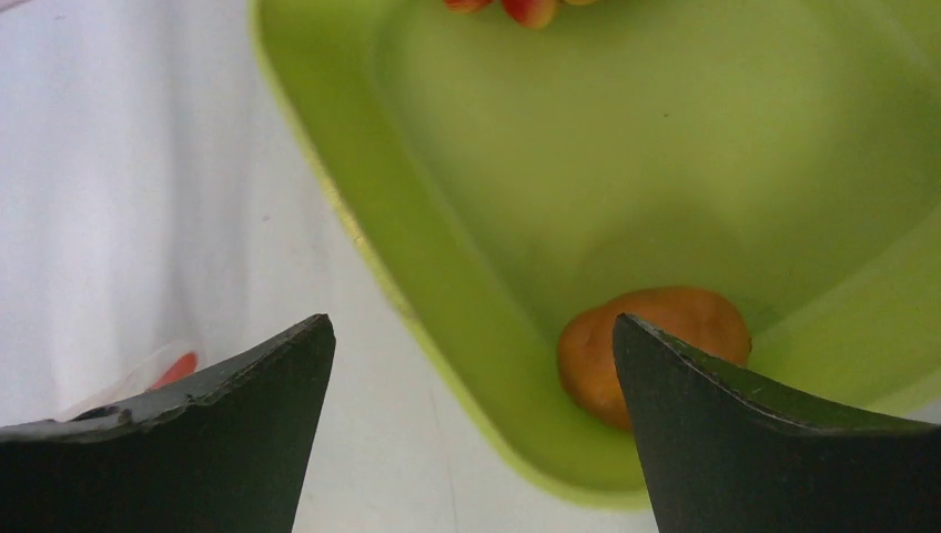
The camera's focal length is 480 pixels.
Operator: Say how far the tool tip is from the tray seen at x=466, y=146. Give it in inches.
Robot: About 7.2 in.
